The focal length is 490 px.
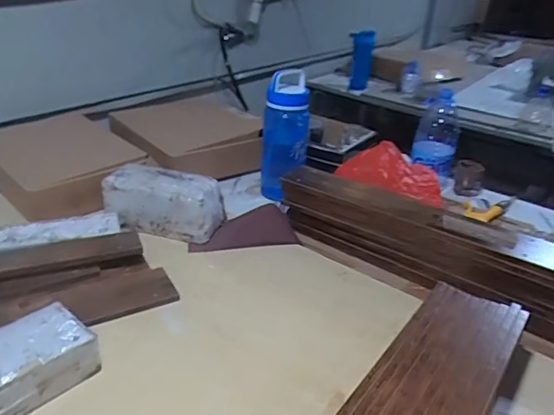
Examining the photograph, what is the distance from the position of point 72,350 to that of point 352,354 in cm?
36.9

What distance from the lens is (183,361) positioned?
26.64 inches

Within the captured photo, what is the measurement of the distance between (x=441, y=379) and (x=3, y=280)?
0.655 metres

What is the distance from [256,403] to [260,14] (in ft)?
4.756

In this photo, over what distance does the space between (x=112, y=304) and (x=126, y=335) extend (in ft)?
0.287

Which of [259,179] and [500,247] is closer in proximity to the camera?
[500,247]

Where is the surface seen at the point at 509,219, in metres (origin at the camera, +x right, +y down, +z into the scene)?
(0.514, 0.027, 1.088)

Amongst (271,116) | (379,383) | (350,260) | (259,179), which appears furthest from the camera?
(259,179)

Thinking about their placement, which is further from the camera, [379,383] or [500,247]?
[500,247]

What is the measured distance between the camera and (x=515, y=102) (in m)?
1.835

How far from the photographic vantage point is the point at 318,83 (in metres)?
2.086

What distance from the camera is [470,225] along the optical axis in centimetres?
83.1

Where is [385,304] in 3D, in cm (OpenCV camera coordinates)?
(17.5, 15.6, 79.4)

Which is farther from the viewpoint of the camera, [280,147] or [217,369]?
[280,147]

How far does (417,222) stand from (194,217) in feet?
1.300

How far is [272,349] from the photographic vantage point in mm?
705

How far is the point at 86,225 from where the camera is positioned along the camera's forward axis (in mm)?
896

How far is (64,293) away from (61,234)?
0.149 meters

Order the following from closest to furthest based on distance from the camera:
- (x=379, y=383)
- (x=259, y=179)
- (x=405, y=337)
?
(x=379, y=383) → (x=405, y=337) → (x=259, y=179)

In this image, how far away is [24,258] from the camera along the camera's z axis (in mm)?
814

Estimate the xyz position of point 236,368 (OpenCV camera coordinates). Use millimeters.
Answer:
(-55, 219, 667)

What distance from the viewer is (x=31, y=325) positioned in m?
0.630

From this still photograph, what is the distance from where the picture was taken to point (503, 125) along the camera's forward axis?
1.703 metres
